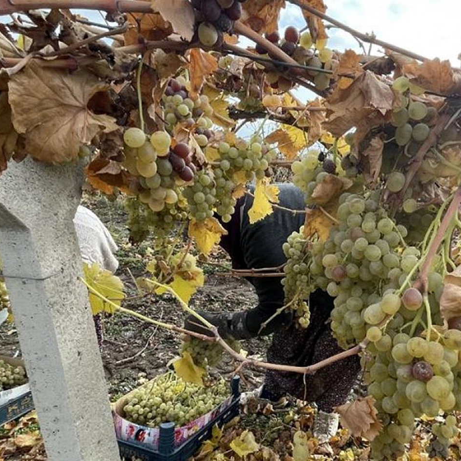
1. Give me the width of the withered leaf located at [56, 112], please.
~111 millimeters
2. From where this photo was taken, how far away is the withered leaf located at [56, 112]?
~656 millimeters
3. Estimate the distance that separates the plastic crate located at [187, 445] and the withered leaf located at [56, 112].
~1178 millimeters
